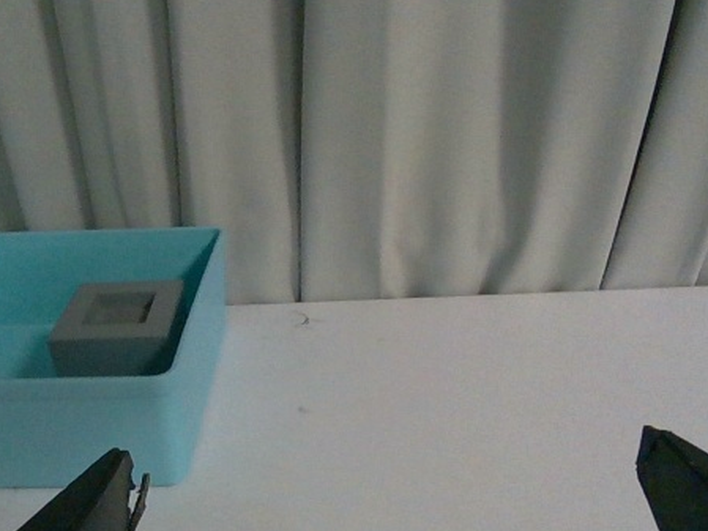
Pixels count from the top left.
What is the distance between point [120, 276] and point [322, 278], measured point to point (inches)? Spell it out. Eight inches.
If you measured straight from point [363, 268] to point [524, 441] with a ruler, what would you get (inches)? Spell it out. Ten inches.
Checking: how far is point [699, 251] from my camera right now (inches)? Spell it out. Twenty-seven inches.
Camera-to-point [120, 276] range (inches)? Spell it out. Twenty-three inches.
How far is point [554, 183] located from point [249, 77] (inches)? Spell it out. Twelve inches.
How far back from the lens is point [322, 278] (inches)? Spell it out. Twenty-six inches.
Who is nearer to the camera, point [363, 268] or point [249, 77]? Point [249, 77].
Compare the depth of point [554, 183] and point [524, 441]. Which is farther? Point [554, 183].
